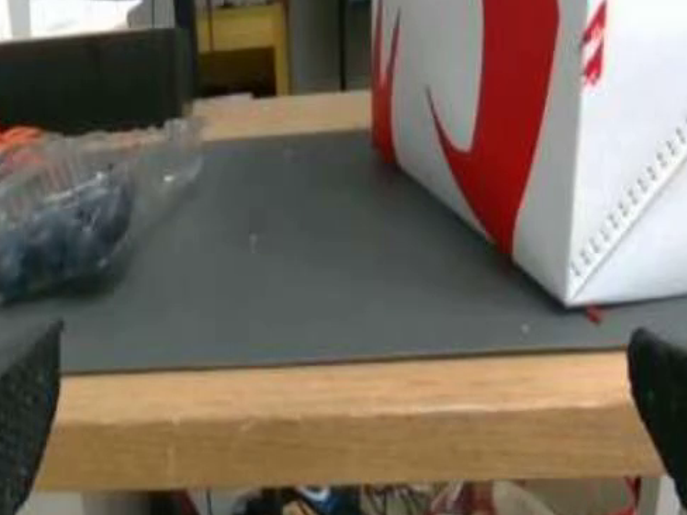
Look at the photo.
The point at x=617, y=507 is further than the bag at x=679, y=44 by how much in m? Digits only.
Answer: 0.765
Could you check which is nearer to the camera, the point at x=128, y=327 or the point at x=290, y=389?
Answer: point at x=290, y=389
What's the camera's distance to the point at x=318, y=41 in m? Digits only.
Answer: 2.732
